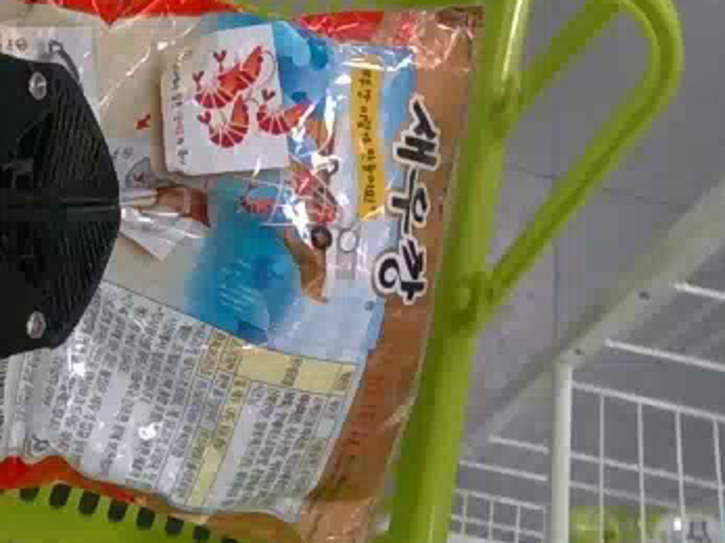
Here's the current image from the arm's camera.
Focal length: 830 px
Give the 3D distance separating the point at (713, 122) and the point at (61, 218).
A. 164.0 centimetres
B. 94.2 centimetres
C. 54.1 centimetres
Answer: A. 164.0 centimetres
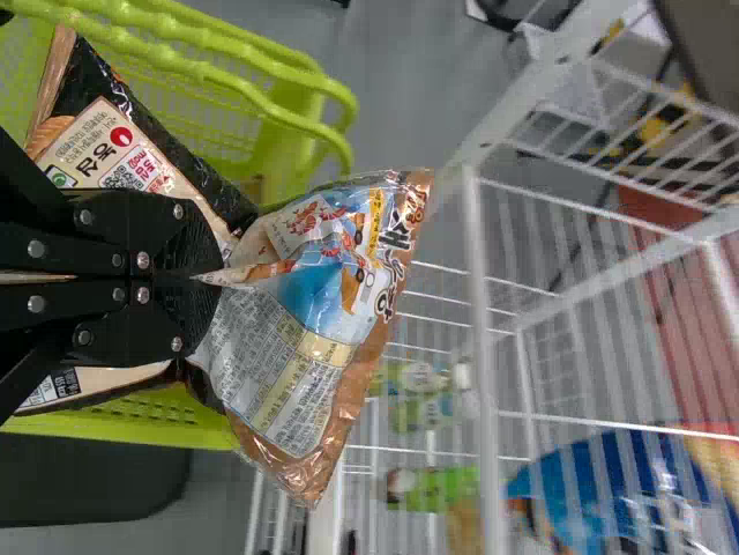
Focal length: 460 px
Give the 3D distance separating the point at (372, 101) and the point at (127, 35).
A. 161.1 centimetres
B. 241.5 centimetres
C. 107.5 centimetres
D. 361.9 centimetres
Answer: A. 161.1 centimetres
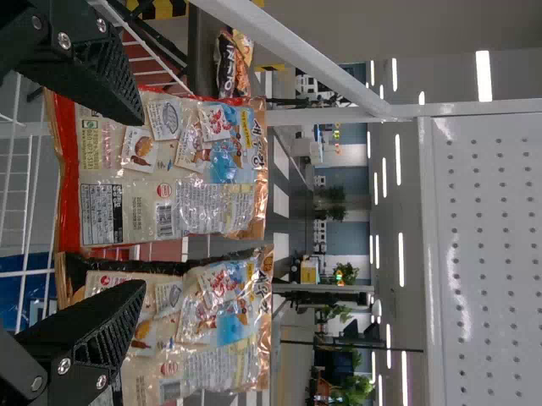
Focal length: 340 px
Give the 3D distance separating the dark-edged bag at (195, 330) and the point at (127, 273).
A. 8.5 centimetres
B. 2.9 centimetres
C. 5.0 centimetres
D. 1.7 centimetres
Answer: A. 8.5 centimetres
